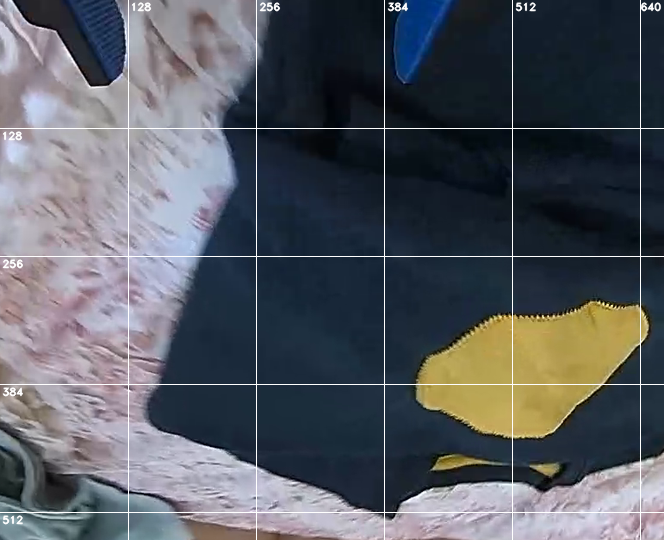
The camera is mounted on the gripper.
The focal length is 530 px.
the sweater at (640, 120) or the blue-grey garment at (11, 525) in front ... The sweater.
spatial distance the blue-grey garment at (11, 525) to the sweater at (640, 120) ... 41 centimetres.
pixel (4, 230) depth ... 18 centimetres.
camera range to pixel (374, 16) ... 12 centimetres.
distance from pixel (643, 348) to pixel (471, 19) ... 14 centimetres.
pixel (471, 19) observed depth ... 8 centimetres.
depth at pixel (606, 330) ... 15 centimetres.
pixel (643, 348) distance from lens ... 17 centimetres.
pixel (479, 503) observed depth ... 34 centimetres.
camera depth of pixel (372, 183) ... 13 centimetres.
